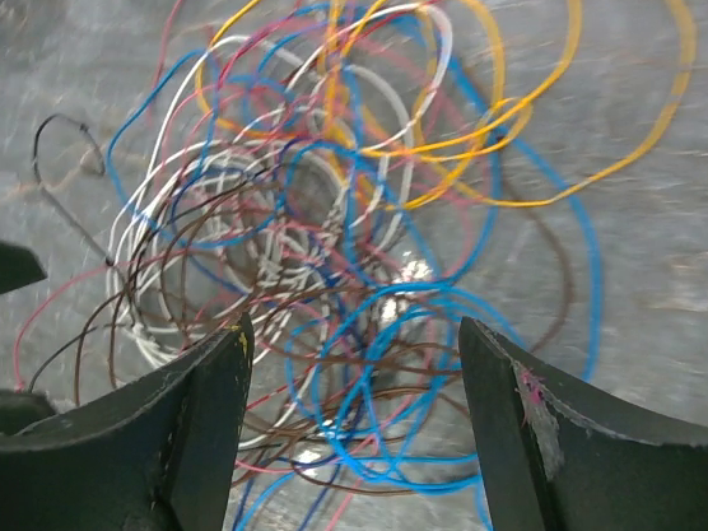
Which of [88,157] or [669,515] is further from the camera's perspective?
[88,157]

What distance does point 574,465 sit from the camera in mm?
71

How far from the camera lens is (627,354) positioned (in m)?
0.195

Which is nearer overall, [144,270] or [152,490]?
[152,490]

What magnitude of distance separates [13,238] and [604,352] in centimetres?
36.0

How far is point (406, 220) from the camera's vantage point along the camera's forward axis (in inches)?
9.14

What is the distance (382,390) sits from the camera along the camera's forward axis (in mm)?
225

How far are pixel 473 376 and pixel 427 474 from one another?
4.04 inches

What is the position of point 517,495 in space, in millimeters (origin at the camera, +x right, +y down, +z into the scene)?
(32, 45, 97)

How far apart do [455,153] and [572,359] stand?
0.104m

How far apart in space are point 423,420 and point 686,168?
15.1cm

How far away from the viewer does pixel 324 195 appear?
0.813 ft

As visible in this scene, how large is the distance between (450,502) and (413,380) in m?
0.054

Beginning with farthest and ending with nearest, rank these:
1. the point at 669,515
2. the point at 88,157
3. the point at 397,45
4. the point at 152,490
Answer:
the point at 88,157 → the point at 397,45 → the point at 152,490 → the point at 669,515

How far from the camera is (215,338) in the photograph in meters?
0.126

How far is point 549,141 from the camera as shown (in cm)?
21.6

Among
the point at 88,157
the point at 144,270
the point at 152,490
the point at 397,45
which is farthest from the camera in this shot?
the point at 88,157

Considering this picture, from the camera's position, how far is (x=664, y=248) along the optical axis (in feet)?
0.640

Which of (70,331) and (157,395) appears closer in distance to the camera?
(157,395)

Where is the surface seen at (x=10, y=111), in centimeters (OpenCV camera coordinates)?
(-24.3, -10.9, 35.3)

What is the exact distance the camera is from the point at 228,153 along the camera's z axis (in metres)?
0.274

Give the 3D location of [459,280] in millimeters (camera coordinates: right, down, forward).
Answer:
(47, 7, 222)

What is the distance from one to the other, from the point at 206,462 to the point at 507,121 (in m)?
0.189
